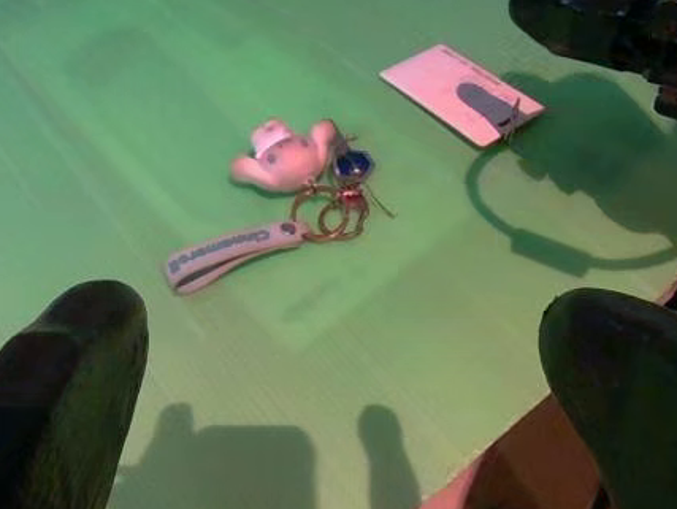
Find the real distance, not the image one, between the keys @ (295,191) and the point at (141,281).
0.086 m
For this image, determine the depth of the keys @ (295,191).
0.317 m
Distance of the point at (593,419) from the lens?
0.089 m
